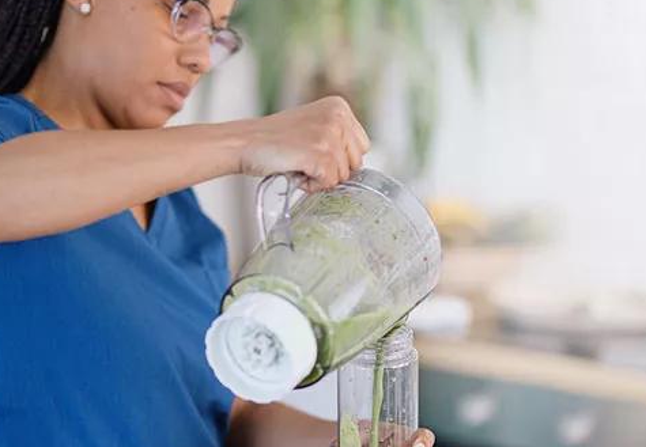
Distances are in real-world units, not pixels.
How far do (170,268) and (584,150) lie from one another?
241 cm

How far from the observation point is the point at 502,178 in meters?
4.38

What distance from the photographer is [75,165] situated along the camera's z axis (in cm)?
153

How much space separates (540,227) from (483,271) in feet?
0.63

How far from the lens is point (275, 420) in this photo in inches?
82.7

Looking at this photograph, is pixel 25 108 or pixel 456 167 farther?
pixel 456 167

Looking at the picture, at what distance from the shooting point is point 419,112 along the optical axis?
4.29 metres

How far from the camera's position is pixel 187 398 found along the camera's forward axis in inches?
75.6

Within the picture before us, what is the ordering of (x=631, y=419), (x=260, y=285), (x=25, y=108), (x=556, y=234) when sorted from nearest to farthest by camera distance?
(x=260, y=285) → (x=25, y=108) → (x=631, y=419) → (x=556, y=234)

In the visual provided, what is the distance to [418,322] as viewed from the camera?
156 inches

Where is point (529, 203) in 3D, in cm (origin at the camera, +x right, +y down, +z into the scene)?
(53, -5, 433)

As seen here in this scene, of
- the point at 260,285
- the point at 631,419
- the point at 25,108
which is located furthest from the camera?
the point at 631,419

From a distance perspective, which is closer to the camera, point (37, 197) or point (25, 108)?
point (37, 197)

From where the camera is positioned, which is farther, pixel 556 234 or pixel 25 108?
pixel 556 234

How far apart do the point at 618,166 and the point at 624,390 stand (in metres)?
0.76

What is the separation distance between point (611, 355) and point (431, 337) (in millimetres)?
441

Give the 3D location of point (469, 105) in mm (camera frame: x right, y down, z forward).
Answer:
(385, -310, 4401)

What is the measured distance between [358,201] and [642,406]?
2.11m

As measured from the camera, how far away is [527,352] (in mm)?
3865

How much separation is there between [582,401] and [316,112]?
7.36 ft

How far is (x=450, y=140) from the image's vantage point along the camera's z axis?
445 cm

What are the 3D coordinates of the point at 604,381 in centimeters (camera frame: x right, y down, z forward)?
(61, 34, 362)

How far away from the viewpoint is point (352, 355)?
1537 mm
